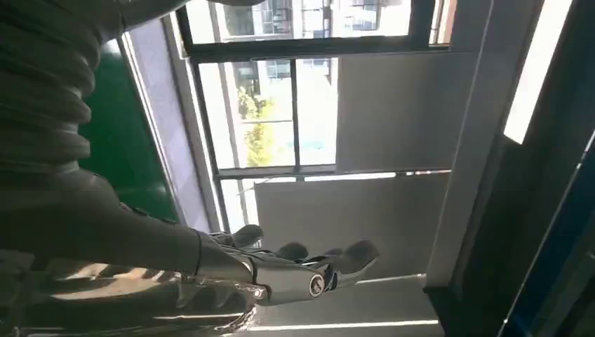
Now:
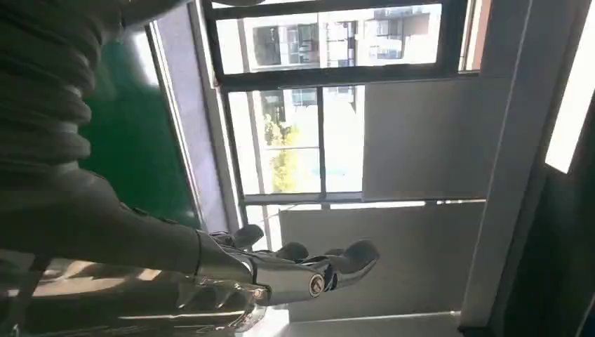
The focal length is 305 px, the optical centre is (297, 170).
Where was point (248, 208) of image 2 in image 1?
[222, 182]
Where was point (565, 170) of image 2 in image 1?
[521, 142]
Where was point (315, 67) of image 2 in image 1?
[289, 38]
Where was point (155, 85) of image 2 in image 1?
[117, 55]
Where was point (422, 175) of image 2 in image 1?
[393, 148]
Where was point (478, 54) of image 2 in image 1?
[449, 27]
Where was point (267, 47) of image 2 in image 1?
[239, 15]
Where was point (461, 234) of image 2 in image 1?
[428, 203]
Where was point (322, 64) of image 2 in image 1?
[297, 35]
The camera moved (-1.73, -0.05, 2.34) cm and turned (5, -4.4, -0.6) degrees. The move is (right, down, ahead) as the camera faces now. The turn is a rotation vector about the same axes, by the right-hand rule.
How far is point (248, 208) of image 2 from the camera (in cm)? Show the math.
Same point in image 1: (222, 182)
Lens distortion: small
Corrected for the turn = (222, 182) rotated by (-5, 4.4, 0.6) degrees = (246, 208)
Shift in x = 246 − 248 = -2 px, too small to triangulate
Depth by eye ≈ 341.0 cm
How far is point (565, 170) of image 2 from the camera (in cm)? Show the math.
Same point in image 1: (521, 142)
Lens distortion: small
Corrected for the turn = (521, 142) rotated by (-5, 4.4, 0.6) degrees = (558, 170)
Shift in x = 558 − 565 = -7 px, too small to triangulate
Depth by eye ≈ 160.6 cm
